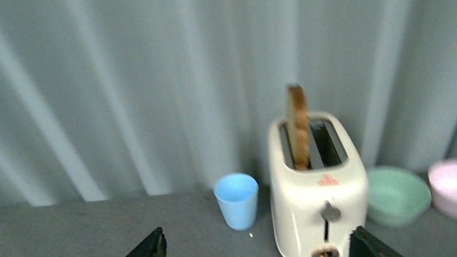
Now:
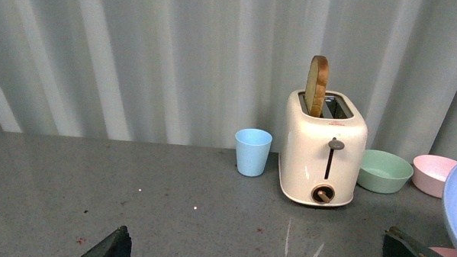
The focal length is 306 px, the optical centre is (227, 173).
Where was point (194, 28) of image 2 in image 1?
[142, 71]
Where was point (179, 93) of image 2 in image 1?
[144, 144]
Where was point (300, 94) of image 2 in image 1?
[281, 127]
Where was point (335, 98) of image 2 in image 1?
[324, 125]
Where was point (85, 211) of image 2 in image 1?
out of view
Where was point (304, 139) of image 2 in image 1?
[292, 206]
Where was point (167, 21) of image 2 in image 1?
[107, 72]
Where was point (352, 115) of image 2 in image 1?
[346, 157]
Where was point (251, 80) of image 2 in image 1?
[221, 116]
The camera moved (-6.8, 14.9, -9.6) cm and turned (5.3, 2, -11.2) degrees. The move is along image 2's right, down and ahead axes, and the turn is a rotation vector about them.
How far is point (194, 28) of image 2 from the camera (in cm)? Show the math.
Same point in image 1: (142, 71)
Lens distortion: small
Corrected for the turn = (142, 71) rotated by (-5.3, -2, 11.2) degrees = (151, 86)
Parallax in y = 86 - 28 = 58 px
Pixels from centre = 86 - 173 = -87 px
Depth = (focal length * move down - pixels from centre * move ahead) / parallax = (306 * 14.9 - (-87) * (-9.6)) / 58 = (4559.4 - 835.2) / 58 = 3724.2 / 58 = 64.2 cm
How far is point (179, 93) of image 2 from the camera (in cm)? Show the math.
Same point in image 1: (144, 144)
Lens distortion: small
Corrected for the turn = (144, 144) rotated by (-5.3, -2, 11.2) degrees = (138, 155)
Parallax in y = 155 - 93 = 62 px
Pixels from centre = 155 - 173 = -18 px
Depth = (focal length * move down - pixels from centre * move ahead) / parallax = (306 * 14.9 - (-18) * (-9.6)) / 62 = (4559.4 - 172.8) / 62 = 4386.6 / 62 = 70.8 cm
